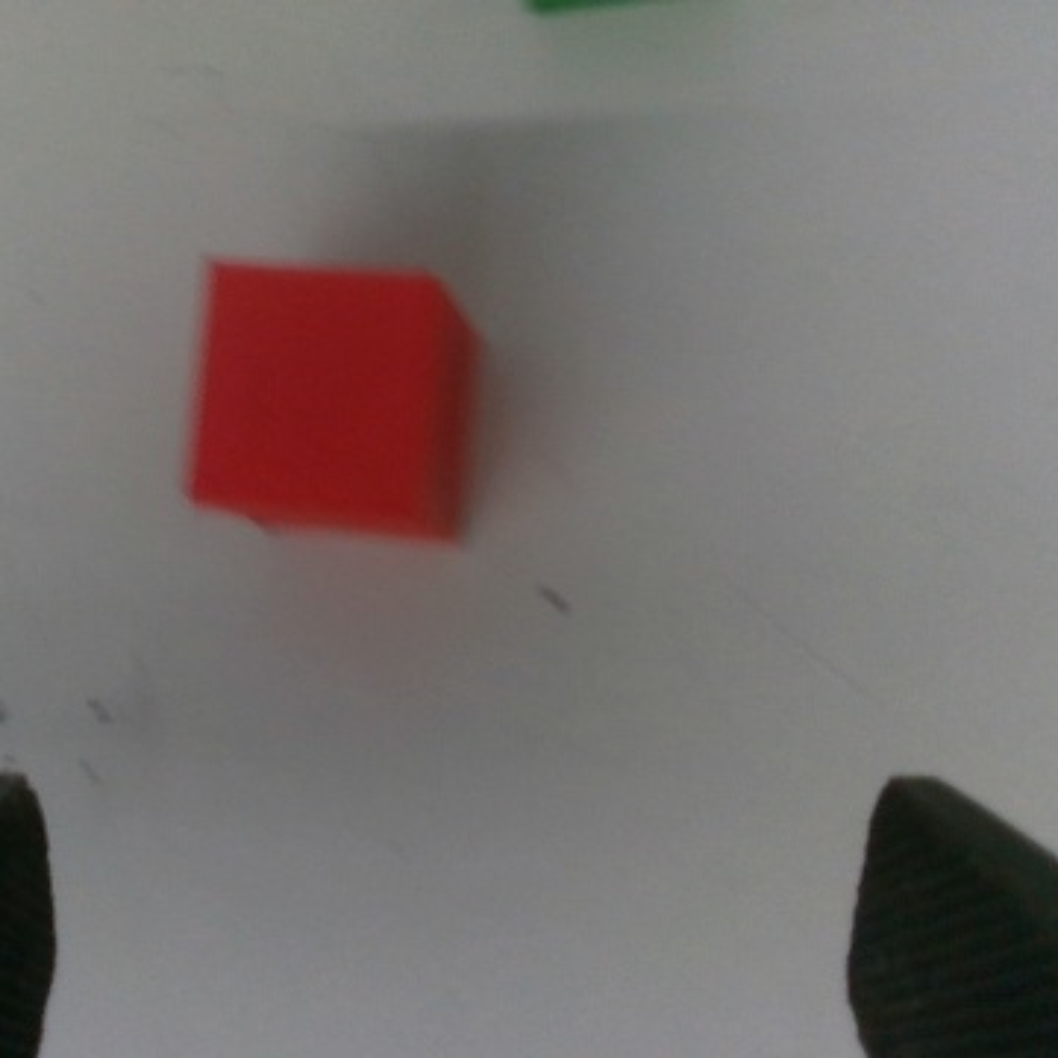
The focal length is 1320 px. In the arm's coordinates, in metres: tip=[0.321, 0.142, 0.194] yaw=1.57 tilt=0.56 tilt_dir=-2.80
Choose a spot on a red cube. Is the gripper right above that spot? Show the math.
Red cube: pixel (339, 354)
Going straight down, the gripper lands at: (573, 816)
Error right in the image ≈ -0.039 m
Error up in the image ≈ 0.091 m
Image right, in the arm's axes = (cos(yaw), sin(yaw)) = (cos(1.57), sin(1.57)) = (0.001, 1.000)
Image up, in the arm's axes = (-sin(yaw), cos(yaw)) = (-1.000, 0.001)
Move = error right · image right + error up · image up = -0.039 · (0.001, 1.000) + 0.091 · (-1.000, 0.001) = (-0.091, -0.039) m
New position = tip + move = (0.321, 0.142) + (-0.091, -0.039) = (0.230, 0.103) m
Length of the move = √((-0.091)² + (-0.039)²) = 0.099 m
Lined up (within 0.02 m)? 0.099 ≥ 0.02, so no
